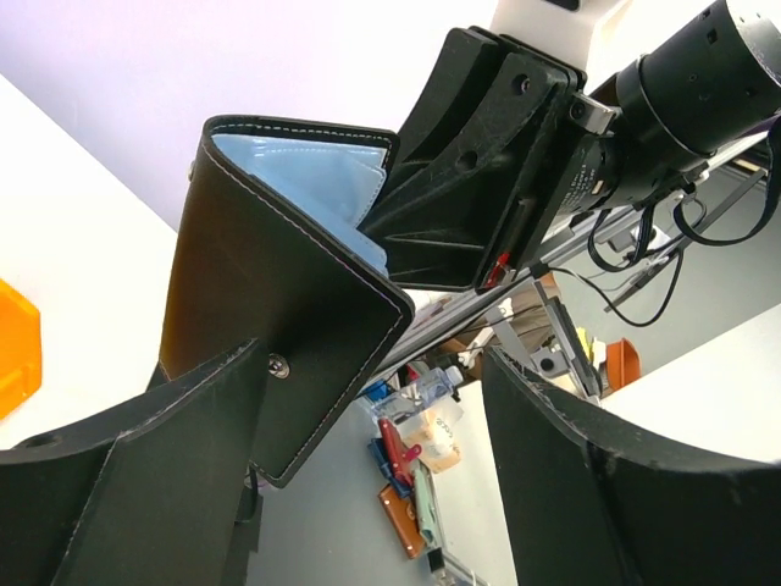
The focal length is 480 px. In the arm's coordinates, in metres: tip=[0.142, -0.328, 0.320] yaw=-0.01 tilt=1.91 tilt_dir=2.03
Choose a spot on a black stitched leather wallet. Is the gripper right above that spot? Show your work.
Black stitched leather wallet: at (275, 267)
Going straight down, the gripper lands: below the picture
Gap right in the picture ≈ -0.040 m
Gap up in the picture ≈ -0.010 m, ignoring height (the point only appears above the landing spot because of the viewpoint)
Picture right, in the arm's axes = (cos(yaw), sin(yaw)) = (cos(-0.01), sin(-0.01)) = (1.000, -0.010)
Picture up, in the arm's axes = (-sin(yaw), cos(yaw)) = (0.010, 1.000)
Move = gap right · picture right + gap up · picture up = -0.040 · (1.000, -0.010) + (-0.010) · (0.010, 1.000) = (-0.040, -0.010) m
New position = tip + move = (0.142, -0.328) + (-0.040, -0.010) = (0.102, -0.338) m
Distance to move = √((-0.040)² + (-0.010)²) = 0.041 m
Lined up (within 0.02 m)? 0.041 ≥ 0.02, so no
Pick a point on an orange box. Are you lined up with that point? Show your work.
Orange box: at (20, 316)
Going straight down, the gripper lands: below the picture
Gap right in the picture ≈ -0.110 m
Gap up in the picture ≈ 0.159 m
Picture right, in the arm's axes = (cos(yaw), sin(yaw)) = (cos(-0.01), sin(-0.01)) = (1.000, -0.010)
Picture up, in the arm's axes = (-sin(yaw), cos(yaw)) = (0.010, 1.000)
Move = gap right · picture right + gap up · picture up = -0.110 · (1.000, -0.010) + 0.159 · (0.010, 1.000) = (-0.108, 0.160) m
New position = tip + move = (0.142, -0.328) + (-0.108, 0.160) = (0.034, -0.168) m
Distance to move = √((-0.108)² + 0.160²) = 0.193 m
Lined up (within 0.02 m)? 0.193 ≥ 0.02, so no
